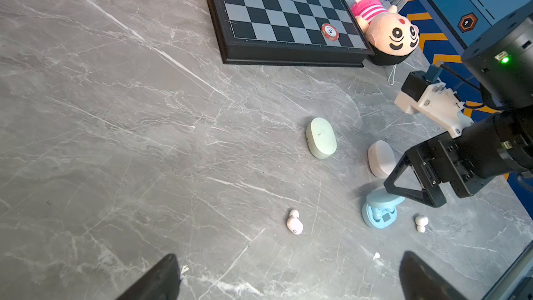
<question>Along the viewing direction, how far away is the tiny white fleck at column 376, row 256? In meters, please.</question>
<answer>roughly 0.320 meters</answer>
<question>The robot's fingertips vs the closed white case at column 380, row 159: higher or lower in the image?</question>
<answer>lower</answer>
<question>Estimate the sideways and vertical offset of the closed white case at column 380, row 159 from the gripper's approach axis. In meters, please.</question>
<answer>0.152 meters right; 0.111 meters down</answer>
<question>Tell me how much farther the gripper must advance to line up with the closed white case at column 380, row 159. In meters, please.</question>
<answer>roughly 0.253 meters</answer>
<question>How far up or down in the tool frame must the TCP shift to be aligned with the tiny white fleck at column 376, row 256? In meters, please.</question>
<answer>0.197 meters down</answer>
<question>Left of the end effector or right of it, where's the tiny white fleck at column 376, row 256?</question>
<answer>right</answer>
